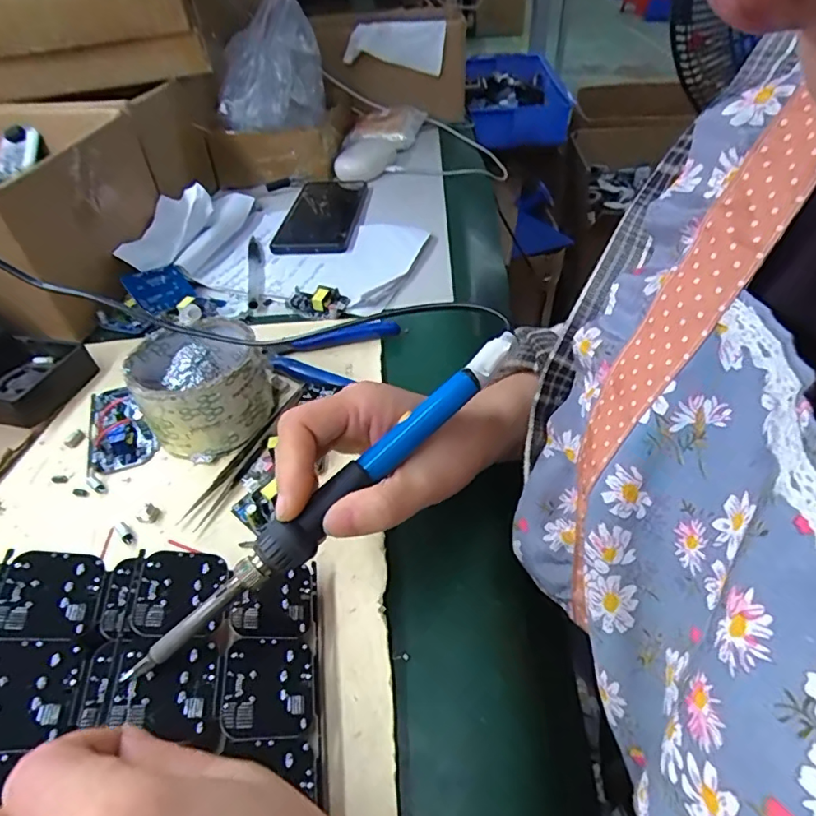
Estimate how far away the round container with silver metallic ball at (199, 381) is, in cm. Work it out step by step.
Edge pixels: (159, 329), (227, 454)
Actual span across the line of sight ≈ 9.4 cm
Span in pixels = √((227 − 159)² + (454 − 329)²) = 142 px
Focal length ≈ 540 px
Distance = focal length × actual span / span in pixels = 540 × 9.4 / 142 = 35.7 cm
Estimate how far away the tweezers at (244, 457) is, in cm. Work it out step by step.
Edge pixels: (293, 383), (191, 531)
Actual span across the line of sight ≈ 11.4 cm
Span in pixels = √((293 − 191)² + (531 − 383)²) = 180 px
Distance = focal length × actual span / span in pixels = 540 × 11.4 / 180 = 34.2 cm
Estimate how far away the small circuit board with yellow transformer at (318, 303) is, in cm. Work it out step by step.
Edge pixels: (288, 301), (349, 301)
Actual span across the line of sight ≈ 5.3 cm
Span in pixels = 349 − 288 = 61 px
Distance = focal length × actual span / span in pixels = 540 × 5.3 / 61 = 46.9 cm
